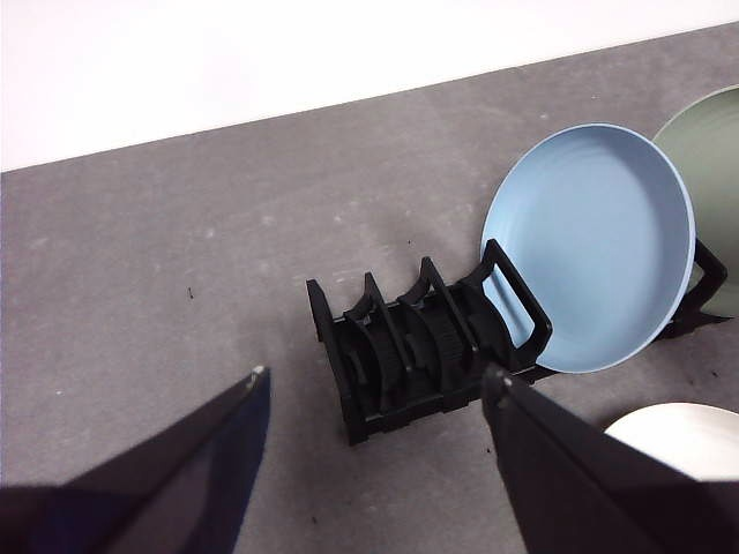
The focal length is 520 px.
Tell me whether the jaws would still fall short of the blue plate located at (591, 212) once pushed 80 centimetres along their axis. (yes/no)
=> no
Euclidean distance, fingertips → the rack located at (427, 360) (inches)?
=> about 13.4 inches
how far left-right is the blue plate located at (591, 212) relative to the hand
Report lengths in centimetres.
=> 17.9 centimetres to the right
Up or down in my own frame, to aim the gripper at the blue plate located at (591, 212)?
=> down
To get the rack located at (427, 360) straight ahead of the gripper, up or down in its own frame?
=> down
